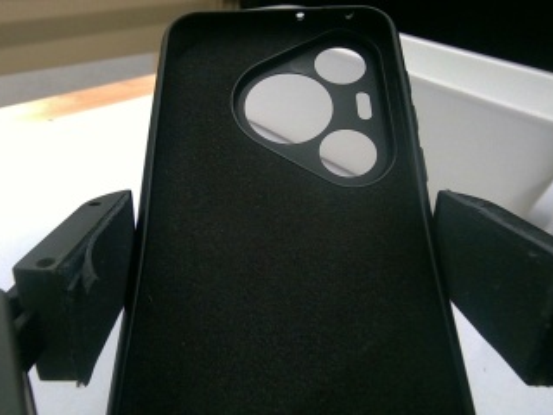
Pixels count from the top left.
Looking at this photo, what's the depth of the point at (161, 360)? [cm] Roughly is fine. About 8 centimetres.
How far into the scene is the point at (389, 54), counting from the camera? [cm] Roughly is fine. About 12 centimetres.
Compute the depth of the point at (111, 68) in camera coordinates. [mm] About 1410 millimetres.
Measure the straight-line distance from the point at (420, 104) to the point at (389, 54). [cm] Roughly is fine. About 15 centimetres.
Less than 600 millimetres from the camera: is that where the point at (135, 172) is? Yep.
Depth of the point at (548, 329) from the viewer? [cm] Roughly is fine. About 6 centimetres.
